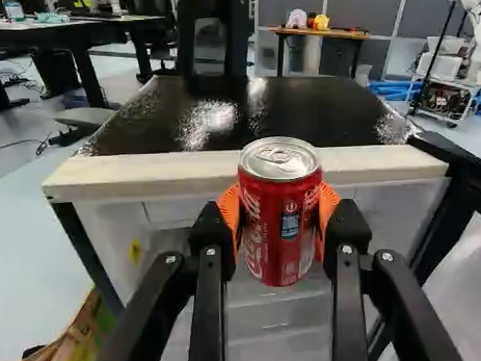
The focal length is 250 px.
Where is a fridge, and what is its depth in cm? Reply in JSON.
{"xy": [248, 311], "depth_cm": 54.2}
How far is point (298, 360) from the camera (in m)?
0.648
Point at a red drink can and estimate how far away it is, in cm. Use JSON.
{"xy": [279, 213], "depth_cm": 15.4}
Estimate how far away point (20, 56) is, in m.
3.664
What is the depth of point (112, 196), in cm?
24.4
